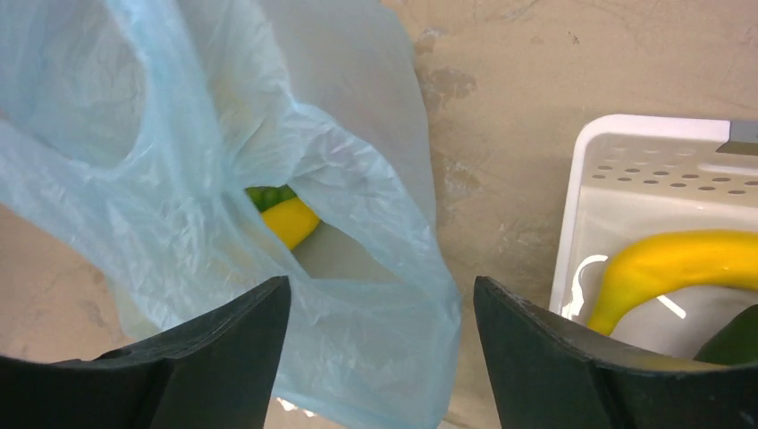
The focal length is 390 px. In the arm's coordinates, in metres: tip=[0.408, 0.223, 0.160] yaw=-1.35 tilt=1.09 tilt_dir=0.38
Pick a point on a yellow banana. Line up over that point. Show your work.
Yellow banana: pixel (672, 261)
Spot straight below the gripper: (440, 303)
Error right in the picture ≈ 0.137 m
Error up in the picture ≈ 0.020 m
Picture right, in the arm's axes = (cos(yaw), sin(yaw)) = (cos(-1.35), sin(-1.35)) = (0.219, -0.976)
Picture up, in the arm's axes = (-sin(yaw), cos(yaw)) = (0.976, 0.219)
Move = error right * picture right + error up * picture up = 0.137 * (0.219, -0.976) + 0.020 * (0.976, 0.219) = (0.050, -0.129) m
Goal = tip + move = (0.408, 0.223) + (0.050, -0.129) = (0.458, 0.094) m
Distance to move = sqrt(0.050^2 + (-0.129)^2) = 0.138 m
Lined up to begin with (within 0.02 m)? 0.138 >= 0.02, so no
